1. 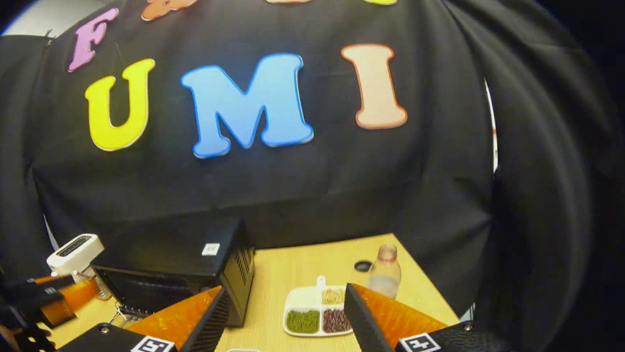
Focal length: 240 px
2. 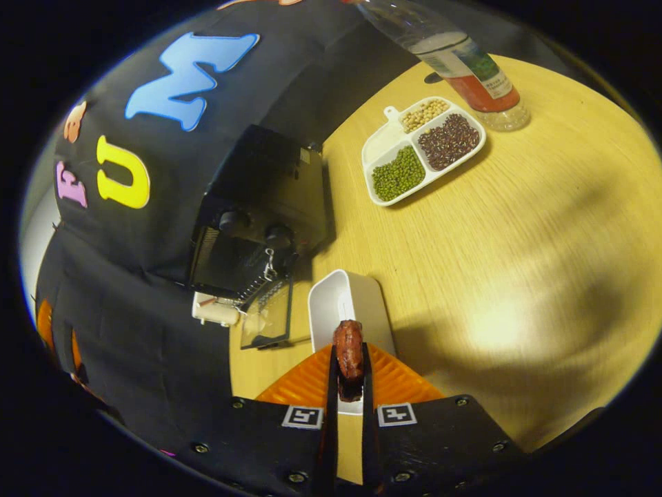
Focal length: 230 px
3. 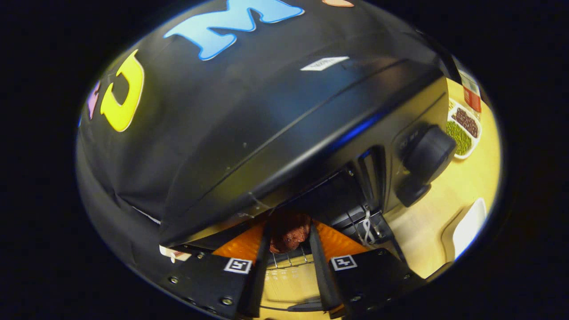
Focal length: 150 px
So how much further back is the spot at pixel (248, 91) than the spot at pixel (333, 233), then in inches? 7.4 in.
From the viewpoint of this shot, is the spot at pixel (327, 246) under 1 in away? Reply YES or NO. NO.
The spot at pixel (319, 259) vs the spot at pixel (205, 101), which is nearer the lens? The spot at pixel (319, 259).
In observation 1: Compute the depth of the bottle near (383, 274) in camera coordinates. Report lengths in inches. 13.2 in.
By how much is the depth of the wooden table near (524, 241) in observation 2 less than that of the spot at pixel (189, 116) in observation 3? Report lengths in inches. 6.9 in.
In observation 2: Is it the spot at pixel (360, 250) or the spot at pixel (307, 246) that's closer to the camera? The spot at pixel (360, 250).
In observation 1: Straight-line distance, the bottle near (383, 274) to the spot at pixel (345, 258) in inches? 10.9 in.
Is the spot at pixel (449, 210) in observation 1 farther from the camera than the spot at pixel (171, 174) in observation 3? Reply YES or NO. YES.
